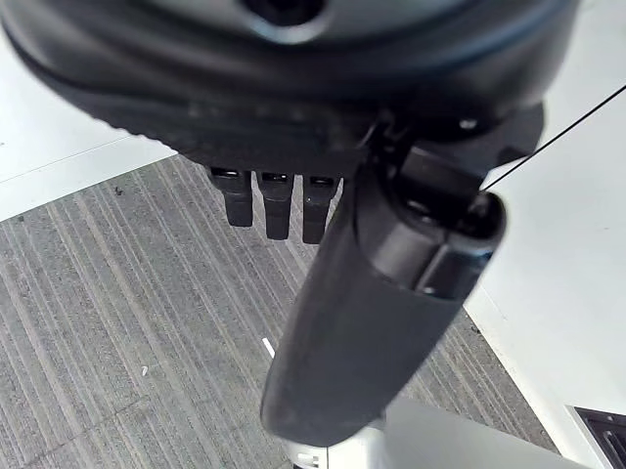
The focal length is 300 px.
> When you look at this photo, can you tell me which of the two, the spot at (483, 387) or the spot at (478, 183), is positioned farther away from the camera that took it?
spot at (483, 387)
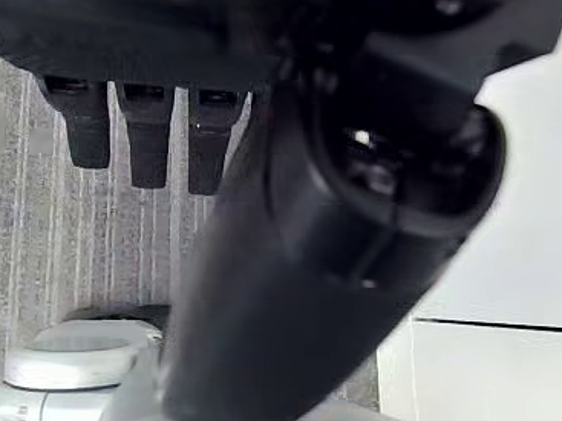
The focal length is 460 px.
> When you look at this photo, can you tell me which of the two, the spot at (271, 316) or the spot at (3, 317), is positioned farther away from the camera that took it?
spot at (3, 317)
